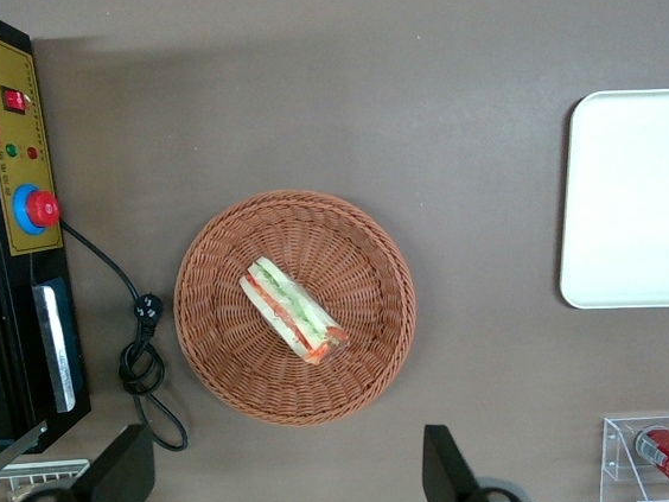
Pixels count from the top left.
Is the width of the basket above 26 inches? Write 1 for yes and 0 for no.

0

